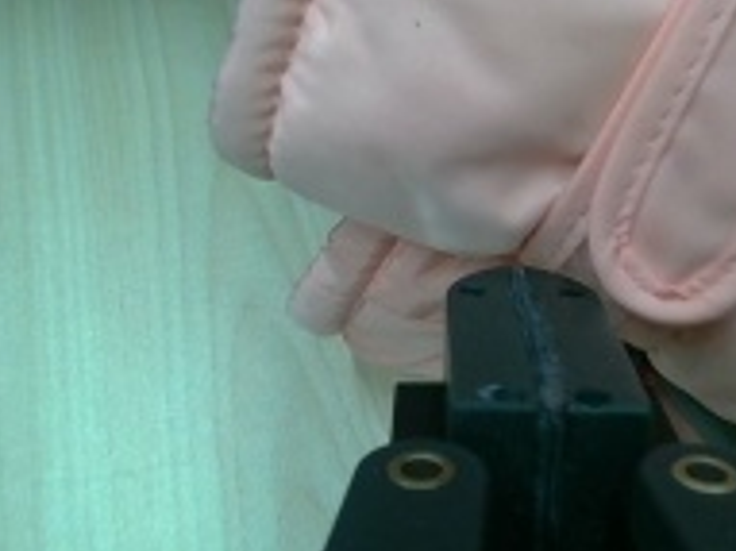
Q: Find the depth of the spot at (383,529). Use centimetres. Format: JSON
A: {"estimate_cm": 6}
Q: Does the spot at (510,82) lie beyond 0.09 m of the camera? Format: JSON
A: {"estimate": true}
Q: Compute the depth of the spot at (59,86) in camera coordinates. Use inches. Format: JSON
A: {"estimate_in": 9}
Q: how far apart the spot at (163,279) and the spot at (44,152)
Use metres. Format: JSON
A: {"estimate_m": 0.05}
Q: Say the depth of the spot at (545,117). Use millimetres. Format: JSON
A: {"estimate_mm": 123}
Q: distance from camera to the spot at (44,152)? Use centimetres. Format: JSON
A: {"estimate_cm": 22}
